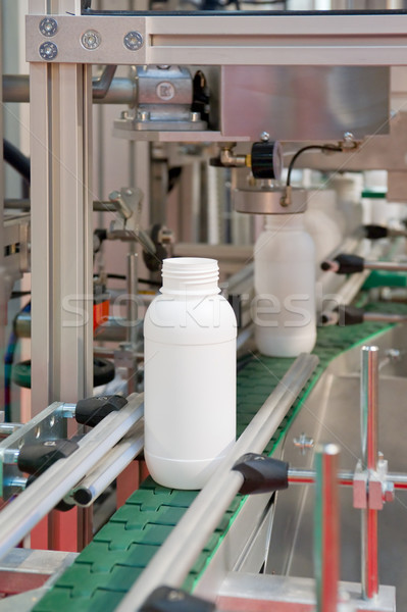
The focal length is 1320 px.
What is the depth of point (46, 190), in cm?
159.9
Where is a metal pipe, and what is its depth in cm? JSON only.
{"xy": [368, 465], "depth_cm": 135.4}
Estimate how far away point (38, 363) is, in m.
1.640
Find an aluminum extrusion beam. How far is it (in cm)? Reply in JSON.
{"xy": [216, 493], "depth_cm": 132.5}
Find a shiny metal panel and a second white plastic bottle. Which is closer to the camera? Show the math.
Shiny metal panel: at (303, 102), depth ≈ 172.2 cm
Second white plastic bottle: at (189, 375), depth ≈ 144.5 cm
Comparison: 144.5 < 172.2
Closer: second white plastic bottle
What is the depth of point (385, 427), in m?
2.079
